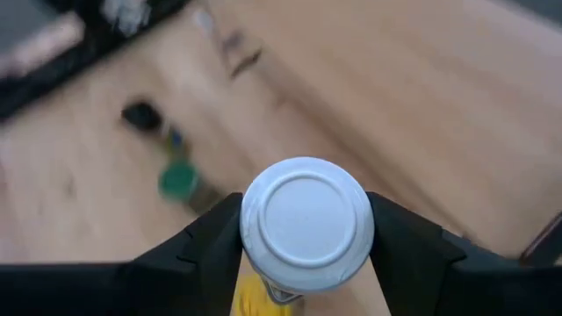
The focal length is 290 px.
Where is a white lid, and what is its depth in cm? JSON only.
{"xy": [306, 215], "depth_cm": 9.2}
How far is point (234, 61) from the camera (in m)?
0.497
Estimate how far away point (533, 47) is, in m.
0.241
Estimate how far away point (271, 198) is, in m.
0.095
